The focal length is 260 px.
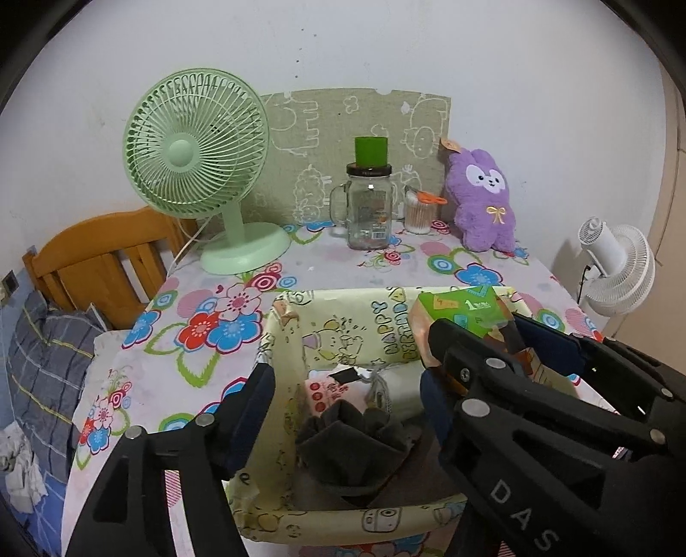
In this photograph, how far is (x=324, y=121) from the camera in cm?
42.0

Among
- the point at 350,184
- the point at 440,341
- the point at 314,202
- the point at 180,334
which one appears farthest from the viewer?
the point at 314,202

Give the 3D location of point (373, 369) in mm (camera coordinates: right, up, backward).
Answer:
(25, -63, -232)

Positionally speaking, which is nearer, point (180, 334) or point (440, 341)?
point (440, 341)

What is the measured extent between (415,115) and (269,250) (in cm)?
38.6

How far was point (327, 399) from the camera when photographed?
18.9 centimetres

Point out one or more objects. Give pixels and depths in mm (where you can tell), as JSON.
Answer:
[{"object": "pouch", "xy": [352, 450]}, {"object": "box", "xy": [343, 521], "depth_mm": 77}]

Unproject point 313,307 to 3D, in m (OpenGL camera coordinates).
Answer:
(-0.024, -0.006, -0.193)

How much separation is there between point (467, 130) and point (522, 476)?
59.9 cm

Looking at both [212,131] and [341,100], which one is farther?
[341,100]

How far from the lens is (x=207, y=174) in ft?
0.880

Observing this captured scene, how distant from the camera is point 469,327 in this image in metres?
0.113

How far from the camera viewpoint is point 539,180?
48.6 cm

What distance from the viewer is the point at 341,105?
0.401 m

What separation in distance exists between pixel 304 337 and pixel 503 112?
0.611m

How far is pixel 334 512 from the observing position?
0.273 ft

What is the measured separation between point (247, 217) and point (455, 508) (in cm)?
59.0

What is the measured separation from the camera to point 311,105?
397 millimetres
